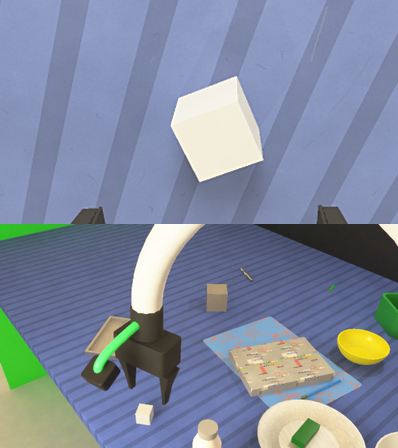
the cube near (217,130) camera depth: 16 centimeters.
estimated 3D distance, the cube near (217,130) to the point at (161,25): 5 centimeters.
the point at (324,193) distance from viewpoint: 20 centimeters.
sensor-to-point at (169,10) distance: 17 centimeters.
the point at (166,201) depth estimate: 20 centimeters.
